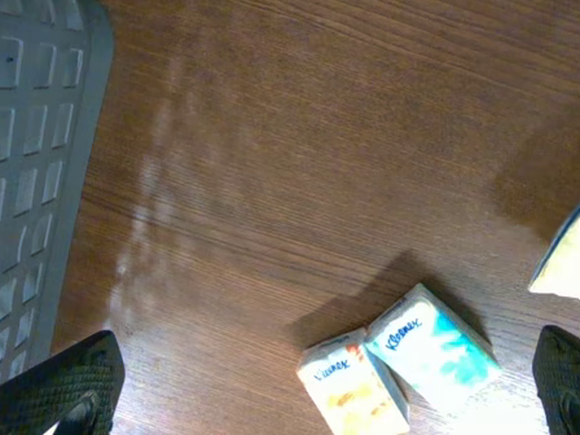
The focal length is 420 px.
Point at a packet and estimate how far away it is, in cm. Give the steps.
Pixel: (348, 382)
Edge pixels: (321, 412), (389, 372)
Apparent span = sqrt((389 - 321)**2 + (412 - 372)**2) = 79 px
Real span ~ 5.6 cm
Distance = focal length * real span / apparent span = 420 * 5.6 / 79 = 29.8 cm
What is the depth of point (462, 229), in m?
0.276
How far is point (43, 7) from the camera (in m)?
0.202
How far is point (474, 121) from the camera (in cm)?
25.9
